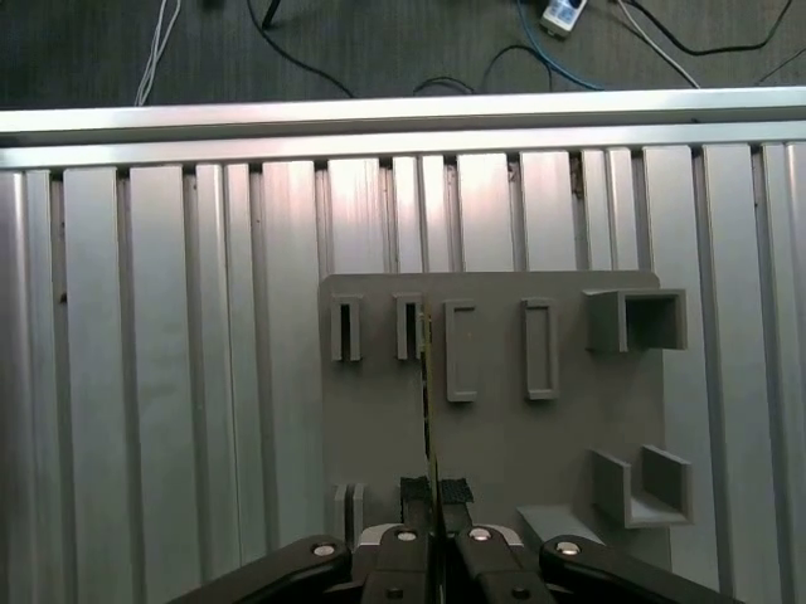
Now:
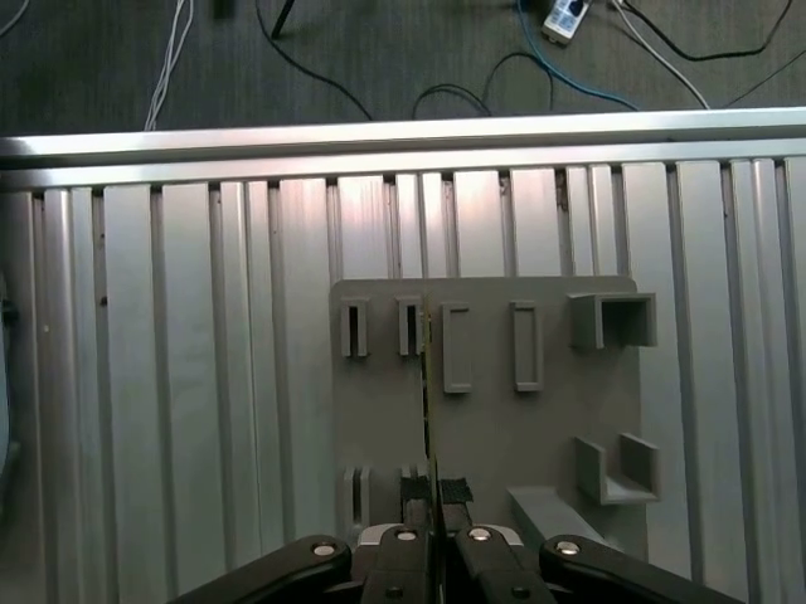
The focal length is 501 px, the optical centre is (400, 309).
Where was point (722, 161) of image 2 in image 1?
[753, 145]
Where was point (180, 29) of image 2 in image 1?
[168, 17]
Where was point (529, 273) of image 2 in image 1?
[541, 268]
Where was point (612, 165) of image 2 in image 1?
[632, 148]
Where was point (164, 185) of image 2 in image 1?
[132, 168]
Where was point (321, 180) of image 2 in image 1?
[309, 163]
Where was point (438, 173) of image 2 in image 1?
[440, 155]
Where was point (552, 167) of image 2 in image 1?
[566, 151]
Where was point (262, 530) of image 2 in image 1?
[242, 555]
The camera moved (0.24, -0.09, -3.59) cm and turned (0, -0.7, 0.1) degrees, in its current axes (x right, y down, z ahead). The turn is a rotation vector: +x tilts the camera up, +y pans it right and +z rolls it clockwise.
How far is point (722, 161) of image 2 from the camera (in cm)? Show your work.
Same point in image 1: (753, 145)
Lens distortion: small
Corrected for the turn = (753, 145) rotated by (0, 0.7, -0.1) degrees = (762, 143)
Shift in x = 762 - 722 = 40 px
Pixels from centre = 762 - 400 = 362 px
Depth = (focal length * move right - pixels from centre * move ahead) / shift = (501 * 0.24 - 362 * (-3.59)) / 40 = (120.24 - (-1299.58)) / 40 = 1419.82 / 40 = 35.5 cm
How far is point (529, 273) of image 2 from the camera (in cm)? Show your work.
Same point in image 1: (541, 268)
Lens distortion: small
Corrected for the turn = (541, 268) rotated by (0, 0.7, -0.1) degrees = (548, 268)
Shift in x = 548 - 529 = 19 px
Pixels from centre = 548 - 400 = 148 px
Depth = (focal length * move right - pixels from centre * move ahead) / shift = (501 * 0.24 - 148 * (-3.59)) / 19 = (120.24 - (-531.32)) / 19 = 651.56 / 19 = 34.3 cm
